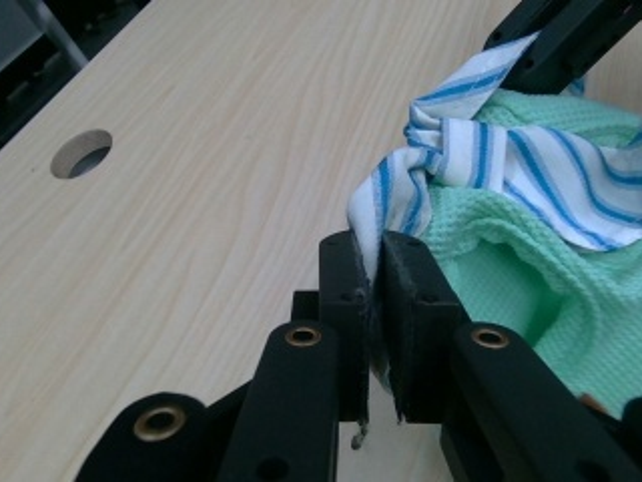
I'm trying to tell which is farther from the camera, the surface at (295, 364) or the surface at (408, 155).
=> the surface at (408, 155)
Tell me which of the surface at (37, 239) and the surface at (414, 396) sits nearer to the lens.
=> the surface at (414, 396)
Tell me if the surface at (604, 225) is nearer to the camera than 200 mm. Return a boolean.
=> true
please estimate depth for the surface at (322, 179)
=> ~258 mm
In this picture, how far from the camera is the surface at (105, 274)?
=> ~255 mm
